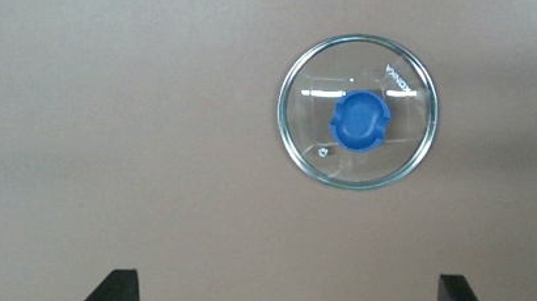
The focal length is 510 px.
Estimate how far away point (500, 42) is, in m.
0.54
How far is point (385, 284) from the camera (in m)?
0.59
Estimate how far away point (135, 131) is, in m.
0.57
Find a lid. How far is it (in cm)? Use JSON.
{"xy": [356, 111], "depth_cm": 50.4}
